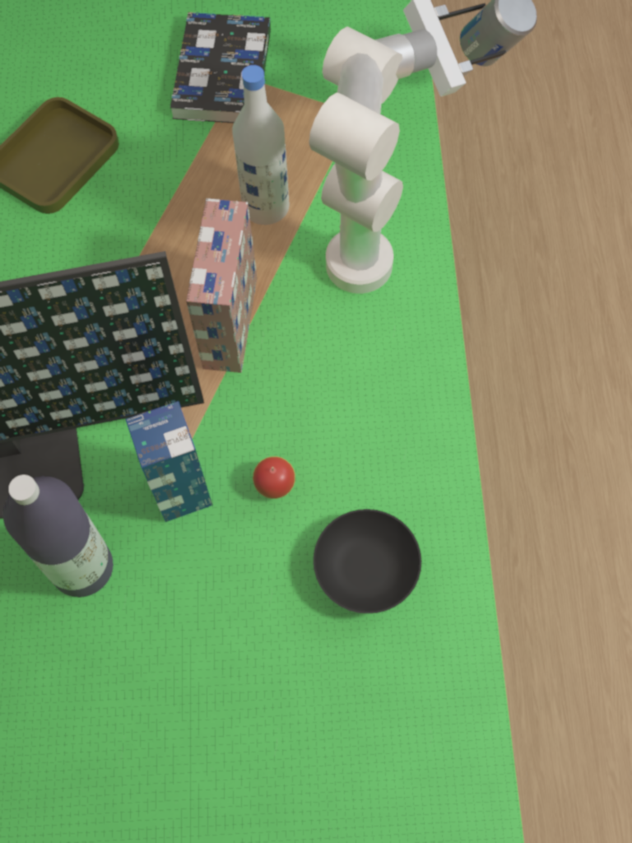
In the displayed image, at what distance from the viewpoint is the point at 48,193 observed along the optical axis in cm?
174.1

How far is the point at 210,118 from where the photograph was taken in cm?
179.6

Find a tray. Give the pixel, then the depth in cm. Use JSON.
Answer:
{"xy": [55, 154], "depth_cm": 177.3}

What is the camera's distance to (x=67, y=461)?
1540 millimetres

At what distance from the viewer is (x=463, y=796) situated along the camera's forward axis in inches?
53.31

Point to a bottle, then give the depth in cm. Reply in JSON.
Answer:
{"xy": [58, 535], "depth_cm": 125.6}

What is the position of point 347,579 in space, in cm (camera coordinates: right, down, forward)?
(4.3, 21.8, 146.7)

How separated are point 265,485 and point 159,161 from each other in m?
0.622

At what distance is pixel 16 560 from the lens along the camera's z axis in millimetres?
1491

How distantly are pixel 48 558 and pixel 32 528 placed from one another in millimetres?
77

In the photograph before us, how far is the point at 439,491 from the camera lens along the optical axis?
152.2cm

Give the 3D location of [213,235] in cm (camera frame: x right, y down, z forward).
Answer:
(-14.1, -25.6, 146.7)

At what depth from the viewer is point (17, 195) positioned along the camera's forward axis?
1728mm

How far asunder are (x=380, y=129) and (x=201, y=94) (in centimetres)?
57.2

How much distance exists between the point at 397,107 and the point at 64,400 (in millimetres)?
795

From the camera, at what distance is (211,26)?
184.7 cm

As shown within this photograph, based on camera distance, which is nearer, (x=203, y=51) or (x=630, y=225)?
(x=203, y=51)

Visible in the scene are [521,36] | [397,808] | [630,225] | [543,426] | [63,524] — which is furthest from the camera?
[630,225]

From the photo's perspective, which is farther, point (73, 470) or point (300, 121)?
point (300, 121)
